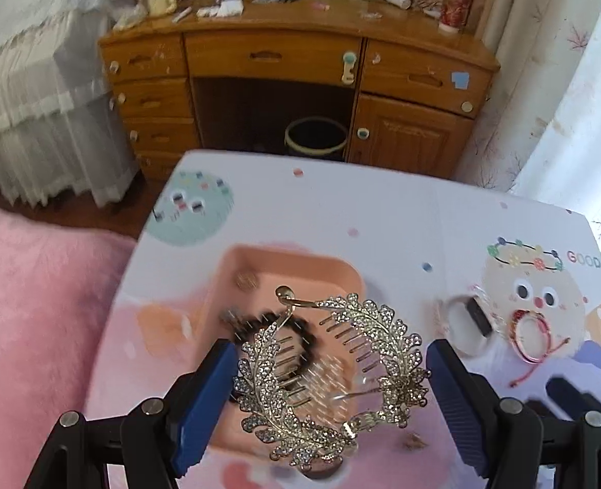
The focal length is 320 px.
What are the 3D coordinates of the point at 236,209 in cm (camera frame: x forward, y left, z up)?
(37.1, 7.7, 4.2)

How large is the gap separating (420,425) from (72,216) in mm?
1535

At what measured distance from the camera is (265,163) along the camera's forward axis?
1.371 feet

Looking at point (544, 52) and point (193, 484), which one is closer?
point (193, 484)

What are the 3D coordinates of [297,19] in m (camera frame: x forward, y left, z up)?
(0.647, 0.024, 0.564)

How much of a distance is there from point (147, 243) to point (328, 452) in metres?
0.321

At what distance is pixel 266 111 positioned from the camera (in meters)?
1.258

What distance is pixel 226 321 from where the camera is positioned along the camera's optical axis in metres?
0.277

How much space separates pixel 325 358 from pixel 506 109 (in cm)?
68.9

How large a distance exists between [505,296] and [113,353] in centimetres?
43.2

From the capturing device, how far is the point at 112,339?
27.6 centimetres

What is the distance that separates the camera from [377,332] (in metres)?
0.121

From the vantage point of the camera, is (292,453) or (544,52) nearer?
(292,453)

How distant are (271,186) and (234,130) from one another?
0.930 m

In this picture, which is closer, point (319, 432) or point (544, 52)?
point (319, 432)

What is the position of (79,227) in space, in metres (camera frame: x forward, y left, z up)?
(1.149, 0.990, 0.082)

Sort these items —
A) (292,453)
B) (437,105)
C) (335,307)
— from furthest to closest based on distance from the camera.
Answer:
(437,105)
(335,307)
(292,453)

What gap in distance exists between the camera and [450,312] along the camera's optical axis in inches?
11.58

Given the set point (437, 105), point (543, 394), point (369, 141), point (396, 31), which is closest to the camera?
point (543, 394)

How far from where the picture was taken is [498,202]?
387 mm

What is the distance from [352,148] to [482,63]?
46.3 cm

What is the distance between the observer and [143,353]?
0.270 meters

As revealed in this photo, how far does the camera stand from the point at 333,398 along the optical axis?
0.802ft
